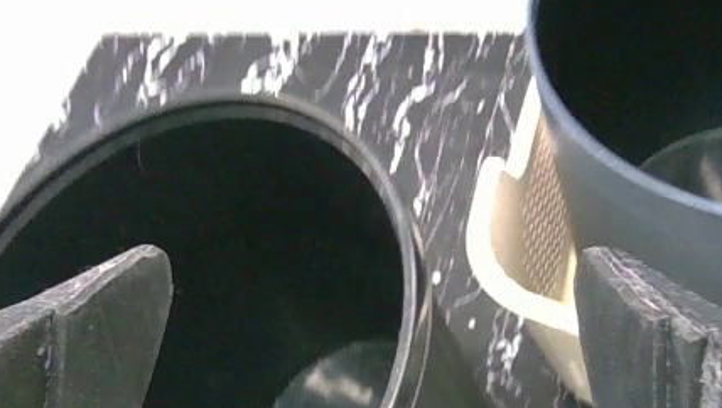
Tell me how far it is between pixel (x=137, y=186) and pixel (x=51, y=167). Use centimetres. Roughly is fine. Answer: 4
Who's farther from the camera here, pixel (x=528, y=280) or pixel (x=51, y=167)? Answer: pixel (x=528, y=280)
Quick one: depth of pixel (x=31, y=213) in centimetres? Roughly is fine. Answer: 36
What's the depth of pixel (x=137, y=186) in this frame in centimetres? Roughly is fine. Answer: 38
Give the depth of pixel (x=695, y=371) relative to the camera. Use centimetres. Roughly is fine. Answer: 9
Depth reading at pixel (x=49, y=272) in centimetres? Roughly is fine. Answer: 37
